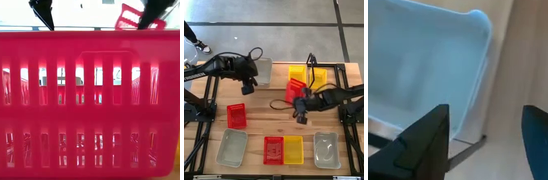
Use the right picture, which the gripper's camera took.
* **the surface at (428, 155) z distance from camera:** 7 centimeters
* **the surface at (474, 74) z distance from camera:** 35 centimeters
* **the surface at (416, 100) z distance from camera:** 37 centimeters
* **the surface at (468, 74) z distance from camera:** 35 centimeters
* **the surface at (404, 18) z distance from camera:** 37 centimeters
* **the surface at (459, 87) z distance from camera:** 35 centimeters
